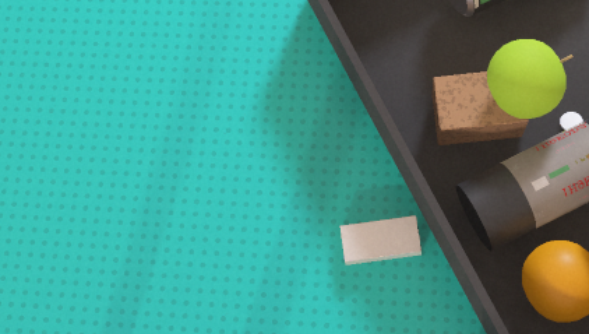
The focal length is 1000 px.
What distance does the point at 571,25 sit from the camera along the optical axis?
2.871 feet

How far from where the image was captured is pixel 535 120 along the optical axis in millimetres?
858

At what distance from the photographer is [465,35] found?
88.3 cm

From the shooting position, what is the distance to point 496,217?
78.4 centimetres

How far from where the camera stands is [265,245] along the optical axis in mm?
861

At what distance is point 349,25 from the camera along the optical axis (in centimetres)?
89.7

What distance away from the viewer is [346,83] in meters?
0.888

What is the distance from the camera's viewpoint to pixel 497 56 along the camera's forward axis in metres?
0.775

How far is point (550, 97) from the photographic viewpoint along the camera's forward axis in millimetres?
762

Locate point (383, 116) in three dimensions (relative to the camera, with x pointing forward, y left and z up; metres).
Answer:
(0.799, -0.071, 0.040)
